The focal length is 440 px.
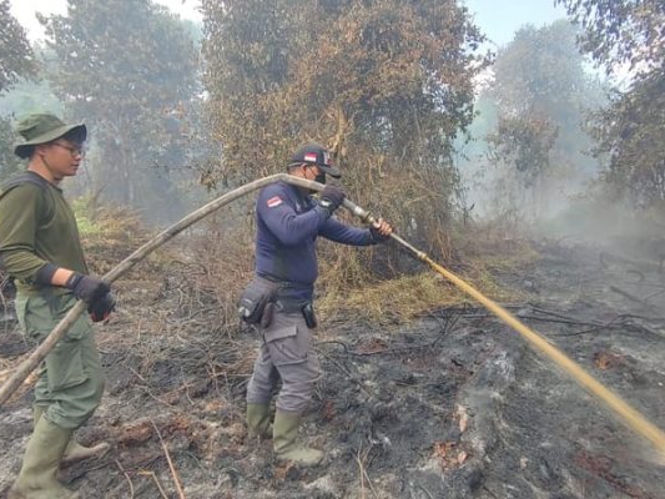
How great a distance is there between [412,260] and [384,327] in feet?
8.43

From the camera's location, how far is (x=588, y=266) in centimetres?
1070

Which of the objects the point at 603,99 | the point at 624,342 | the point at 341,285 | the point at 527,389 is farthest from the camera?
the point at 603,99

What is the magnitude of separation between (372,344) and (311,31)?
780cm

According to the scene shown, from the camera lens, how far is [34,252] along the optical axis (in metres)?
2.56

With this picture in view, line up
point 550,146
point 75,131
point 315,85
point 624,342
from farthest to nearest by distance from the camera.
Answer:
point 550,146, point 315,85, point 624,342, point 75,131

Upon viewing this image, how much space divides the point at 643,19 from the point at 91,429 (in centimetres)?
1582

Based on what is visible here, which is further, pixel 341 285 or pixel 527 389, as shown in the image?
pixel 341 285

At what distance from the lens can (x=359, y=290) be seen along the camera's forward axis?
729cm

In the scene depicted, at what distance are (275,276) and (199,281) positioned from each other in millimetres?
4182

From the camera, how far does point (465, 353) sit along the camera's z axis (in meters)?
5.11

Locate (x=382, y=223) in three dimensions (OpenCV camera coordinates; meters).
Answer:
(0.39, -0.20, 3.40)

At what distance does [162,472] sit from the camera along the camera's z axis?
3.15 m

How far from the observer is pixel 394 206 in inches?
318

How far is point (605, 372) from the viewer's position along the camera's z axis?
472cm

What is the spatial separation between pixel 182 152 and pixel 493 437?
2521 cm

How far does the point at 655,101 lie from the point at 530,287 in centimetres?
860

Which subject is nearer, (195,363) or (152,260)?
(195,363)

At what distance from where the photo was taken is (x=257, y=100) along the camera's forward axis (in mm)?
9962

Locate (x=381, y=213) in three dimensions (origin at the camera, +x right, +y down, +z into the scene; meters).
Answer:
(0.89, -0.64, 7.95)

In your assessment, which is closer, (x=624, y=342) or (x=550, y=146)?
(x=624, y=342)

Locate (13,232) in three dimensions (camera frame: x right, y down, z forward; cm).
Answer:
(-171, -9, 246)

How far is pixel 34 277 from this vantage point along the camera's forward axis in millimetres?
2492
